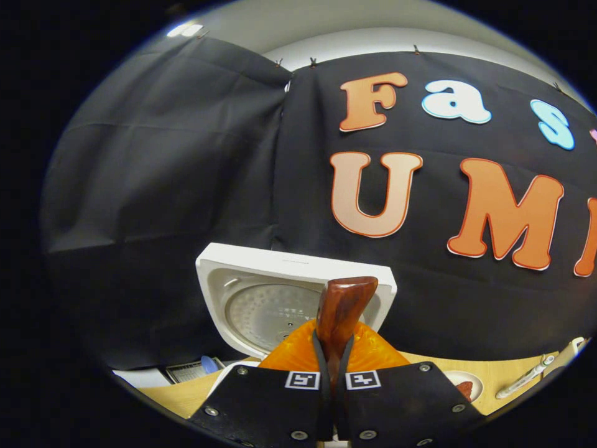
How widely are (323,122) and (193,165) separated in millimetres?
523

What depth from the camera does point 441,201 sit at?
1.428ft

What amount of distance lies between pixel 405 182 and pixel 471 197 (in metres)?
0.21

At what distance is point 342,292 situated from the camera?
0.273 feet

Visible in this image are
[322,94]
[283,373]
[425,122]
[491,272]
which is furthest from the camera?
[322,94]

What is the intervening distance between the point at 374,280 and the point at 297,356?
0.202 ft

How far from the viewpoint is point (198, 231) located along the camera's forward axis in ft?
2.00

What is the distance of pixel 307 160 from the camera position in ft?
2.43

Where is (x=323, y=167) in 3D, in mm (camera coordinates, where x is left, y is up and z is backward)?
(-90, 241, -706)

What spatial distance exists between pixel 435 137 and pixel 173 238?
0.89m

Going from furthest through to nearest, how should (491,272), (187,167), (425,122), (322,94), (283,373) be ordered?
(322,94) → (187,167) → (425,122) → (491,272) → (283,373)

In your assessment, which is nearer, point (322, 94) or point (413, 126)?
point (413, 126)

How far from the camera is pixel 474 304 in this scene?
0.36 m

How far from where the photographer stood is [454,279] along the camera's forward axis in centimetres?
41.0

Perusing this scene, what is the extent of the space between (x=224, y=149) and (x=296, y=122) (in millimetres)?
353

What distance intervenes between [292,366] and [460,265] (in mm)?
568

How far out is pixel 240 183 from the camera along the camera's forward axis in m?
0.71

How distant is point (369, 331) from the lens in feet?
0.33

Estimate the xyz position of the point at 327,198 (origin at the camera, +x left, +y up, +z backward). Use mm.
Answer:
(-104, 107, -704)

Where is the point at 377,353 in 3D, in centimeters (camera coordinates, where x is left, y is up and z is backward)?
(-3.9, -7.9, -7.6)

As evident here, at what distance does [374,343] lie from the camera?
86 mm

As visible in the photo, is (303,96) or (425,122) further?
(303,96)

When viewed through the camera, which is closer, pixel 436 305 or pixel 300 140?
pixel 436 305
